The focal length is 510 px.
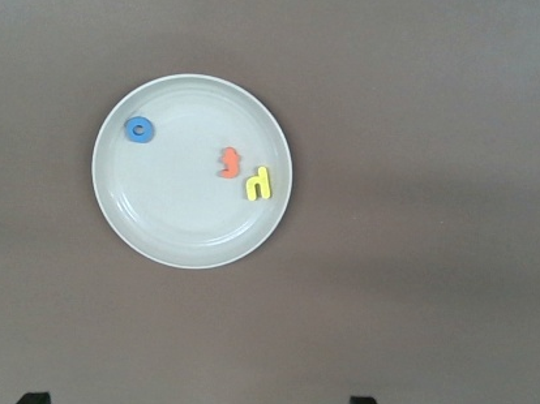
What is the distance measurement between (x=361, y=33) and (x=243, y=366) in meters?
0.39

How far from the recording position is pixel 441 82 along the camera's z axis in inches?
19.98

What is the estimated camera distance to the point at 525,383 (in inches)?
24.07

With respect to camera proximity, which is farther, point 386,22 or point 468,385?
point 468,385

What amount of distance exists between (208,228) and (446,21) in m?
0.31

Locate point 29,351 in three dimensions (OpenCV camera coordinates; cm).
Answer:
(-28.9, 17.9, 57.9)

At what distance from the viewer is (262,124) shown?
1.632ft

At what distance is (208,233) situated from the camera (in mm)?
539

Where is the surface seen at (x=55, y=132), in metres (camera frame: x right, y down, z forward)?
(-0.220, -0.072, 0.507)

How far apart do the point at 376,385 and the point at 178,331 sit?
247 mm

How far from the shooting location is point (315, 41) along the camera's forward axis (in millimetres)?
491

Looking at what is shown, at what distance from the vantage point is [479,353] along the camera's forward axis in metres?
0.60

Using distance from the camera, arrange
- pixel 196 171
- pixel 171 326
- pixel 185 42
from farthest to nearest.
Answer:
1. pixel 171 326
2. pixel 196 171
3. pixel 185 42

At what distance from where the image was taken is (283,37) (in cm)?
48.9

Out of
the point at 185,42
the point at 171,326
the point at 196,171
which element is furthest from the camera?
the point at 171,326

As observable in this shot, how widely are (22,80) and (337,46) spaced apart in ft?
1.02

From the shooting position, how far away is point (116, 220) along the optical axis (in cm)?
51.6

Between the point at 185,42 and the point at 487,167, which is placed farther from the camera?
the point at 487,167

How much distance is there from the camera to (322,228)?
547mm

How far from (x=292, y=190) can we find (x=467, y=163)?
181mm

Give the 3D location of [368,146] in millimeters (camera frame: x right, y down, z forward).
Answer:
(99, -56, 523)

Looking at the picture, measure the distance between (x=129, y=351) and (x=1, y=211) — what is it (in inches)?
8.48
